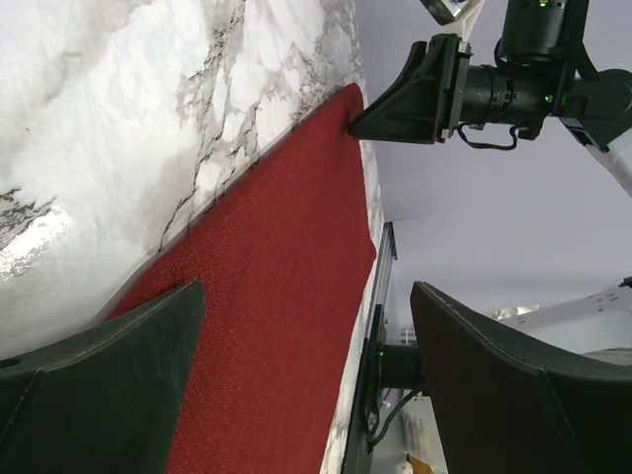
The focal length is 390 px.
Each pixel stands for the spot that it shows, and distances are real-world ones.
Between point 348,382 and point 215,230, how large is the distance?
31.1 centimetres

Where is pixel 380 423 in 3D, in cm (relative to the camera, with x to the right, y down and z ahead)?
(9.0, 26.2, 55.5)

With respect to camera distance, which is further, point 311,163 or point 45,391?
point 311,163

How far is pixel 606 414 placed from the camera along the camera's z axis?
0.166ft

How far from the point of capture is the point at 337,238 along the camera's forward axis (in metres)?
0.391

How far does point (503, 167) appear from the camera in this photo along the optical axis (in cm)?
68.3

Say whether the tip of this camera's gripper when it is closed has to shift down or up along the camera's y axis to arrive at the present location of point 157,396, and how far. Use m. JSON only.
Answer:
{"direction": "down", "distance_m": 0.028}

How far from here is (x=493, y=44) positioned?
55.4 cm

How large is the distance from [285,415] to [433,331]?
0.177m

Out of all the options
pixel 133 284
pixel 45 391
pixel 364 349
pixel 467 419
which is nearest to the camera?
pixel 45 391

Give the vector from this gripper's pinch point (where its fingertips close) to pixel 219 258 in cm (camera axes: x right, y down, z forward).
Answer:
(-4.1, -1.1, 3.5)

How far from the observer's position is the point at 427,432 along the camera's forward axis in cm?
84.8

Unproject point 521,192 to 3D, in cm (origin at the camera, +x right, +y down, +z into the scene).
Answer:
(37.4, -9.1, 70.6)

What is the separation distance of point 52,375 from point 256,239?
153 mm

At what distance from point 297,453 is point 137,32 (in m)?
0.274

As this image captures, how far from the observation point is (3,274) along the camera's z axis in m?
0.095

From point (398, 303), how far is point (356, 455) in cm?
47.3

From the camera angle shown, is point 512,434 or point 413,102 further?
point 413,102

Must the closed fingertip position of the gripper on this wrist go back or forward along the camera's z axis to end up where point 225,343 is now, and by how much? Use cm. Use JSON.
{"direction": "forward", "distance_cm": 4.2}

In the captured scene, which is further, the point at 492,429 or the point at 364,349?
the point at 364,349

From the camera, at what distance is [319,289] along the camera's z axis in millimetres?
334

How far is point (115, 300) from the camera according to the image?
12.8 centimetres

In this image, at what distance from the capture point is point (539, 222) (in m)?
0.740

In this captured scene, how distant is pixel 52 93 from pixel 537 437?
143 millimetres

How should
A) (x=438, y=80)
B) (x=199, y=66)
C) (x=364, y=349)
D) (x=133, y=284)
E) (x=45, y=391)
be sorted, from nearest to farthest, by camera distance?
(x=45, y=391), (x=133, y=284), (x=199, y=66), (x=438, y=80), (x=364, y=349)

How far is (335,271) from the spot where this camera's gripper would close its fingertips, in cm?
23.5

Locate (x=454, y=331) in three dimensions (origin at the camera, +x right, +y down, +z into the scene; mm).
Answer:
(36, 24, 103)
